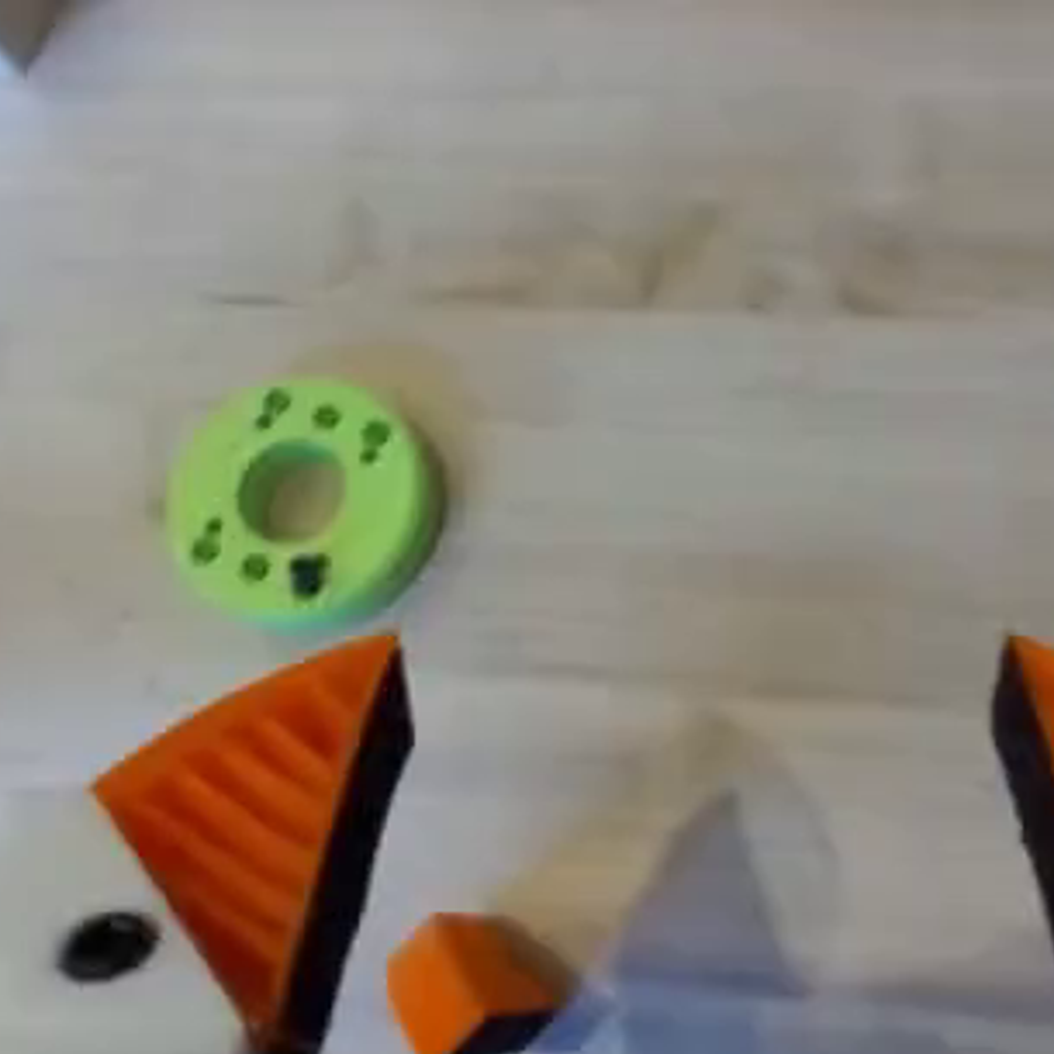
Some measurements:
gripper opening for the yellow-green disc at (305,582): 9.3 cm
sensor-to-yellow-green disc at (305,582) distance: 40.6 cm
